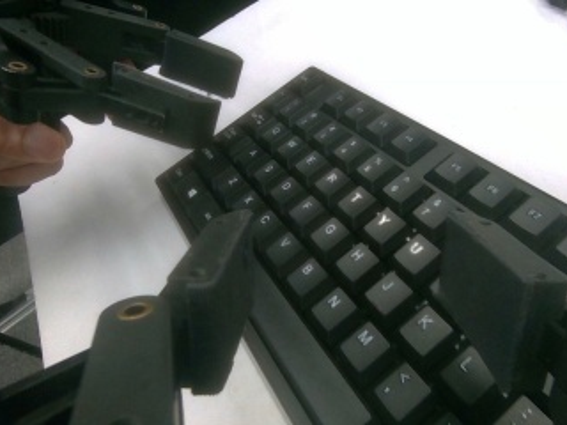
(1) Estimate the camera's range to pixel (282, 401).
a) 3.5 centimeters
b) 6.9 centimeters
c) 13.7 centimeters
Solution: c
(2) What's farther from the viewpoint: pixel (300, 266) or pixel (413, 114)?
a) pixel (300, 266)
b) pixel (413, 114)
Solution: b
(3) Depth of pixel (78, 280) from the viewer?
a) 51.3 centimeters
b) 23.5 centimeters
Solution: b
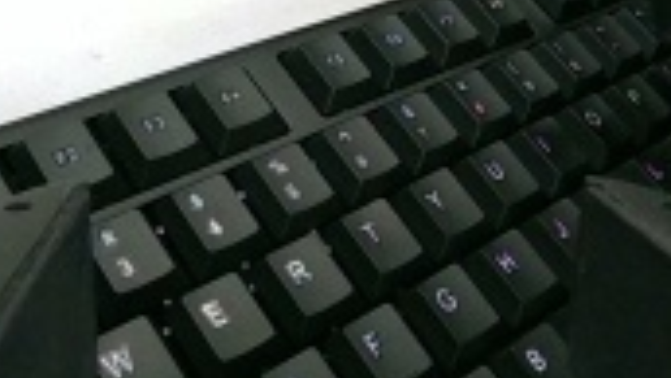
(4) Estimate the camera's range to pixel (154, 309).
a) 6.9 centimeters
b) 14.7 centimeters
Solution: b
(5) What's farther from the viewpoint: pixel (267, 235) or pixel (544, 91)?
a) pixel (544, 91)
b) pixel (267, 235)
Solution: a
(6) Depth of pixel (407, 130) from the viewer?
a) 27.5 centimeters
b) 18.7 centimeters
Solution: b
